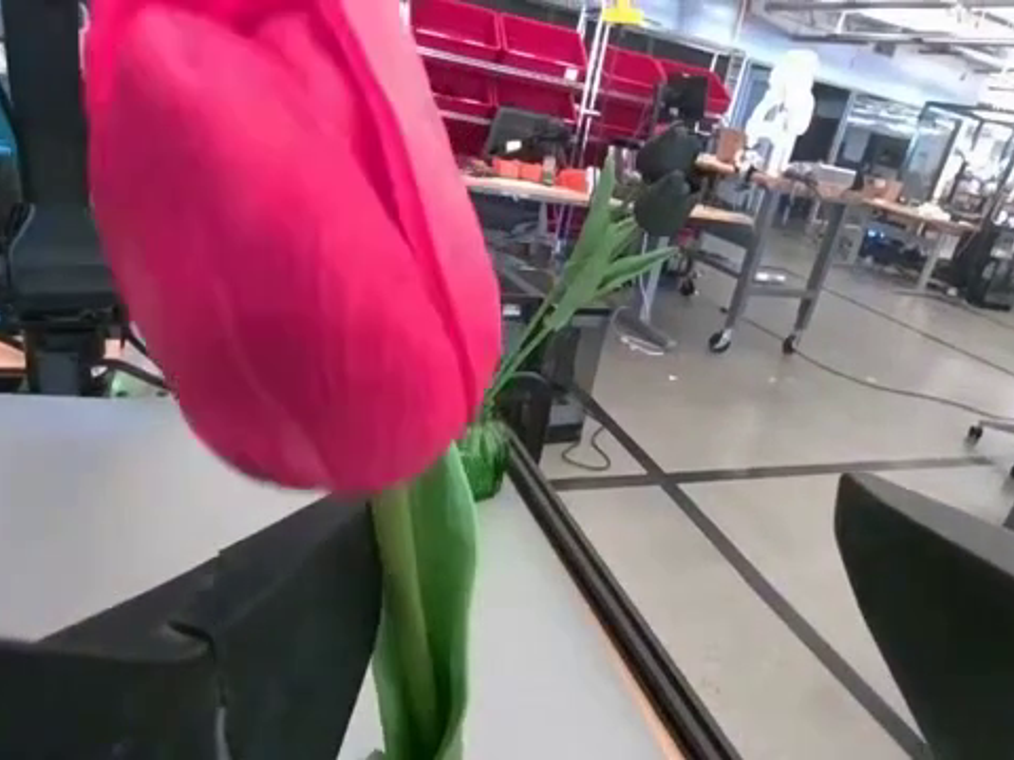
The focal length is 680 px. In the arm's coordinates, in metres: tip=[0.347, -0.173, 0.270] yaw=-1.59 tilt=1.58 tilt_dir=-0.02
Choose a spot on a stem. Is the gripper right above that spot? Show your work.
Stem: pixel (421, 632)
Going straight down, the gripper lands: below the picture
Offset right in the picture ~ -0.028 m
Offset up in the picture ~ -0.012 m (measured parallel to the ground, though from here the point appears above the landing spot)
Picture right, in the arm's axes = (cos(yaw), sin(yaw)) = (cos(-1.59), sin(-1.59)) = (-0.019, -1.000)
Picture up, in the arm's axes = (-sin(yaw), cos(yaw)) = (1.000, -0.019)
Move = offset right * picture right + offset up * picture up = -0.028 * (-0.019, -1.000) + (-0.012) * (1.000, -0.019) = (-0.011, 0.028) m
New position = tip + move = (0.347, -0.173) + (-0.011, 0.028) = (0.336, -0.145) m
Length of the move = sqrt((-0.011)**2 + 0.028**2) = 0.030 m
Lined up (within 0.02 m)? 0.030 >= 0.02, so no
